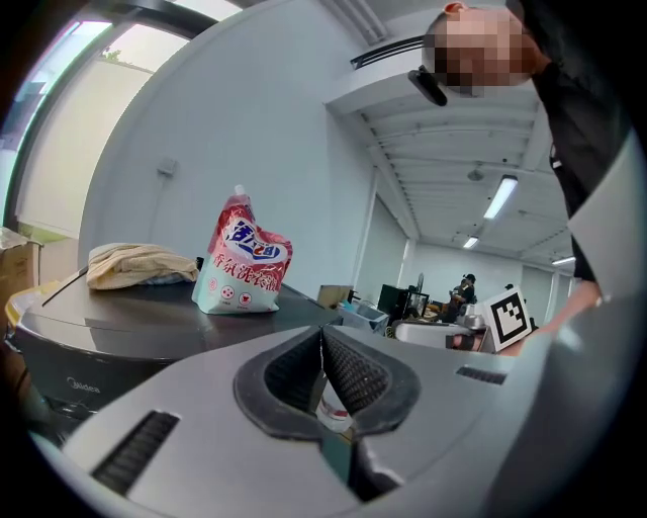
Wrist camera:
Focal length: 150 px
Prompt: Is pixel (x=282, y=216) located more distant from the camera compared to pixel (x=392, y=169)?
Response: no

Prompt: farther from camera: pixel (x=429, y=207) or pixel (x=206, y=160)?
Response: pixel (x=429, y=207)

Prompt: Tell me the distance from the viewpoint to pixel (x=254, y=132). Answer in centimetres. Round it. Don't use digits.
Response: seventy-six centimetres

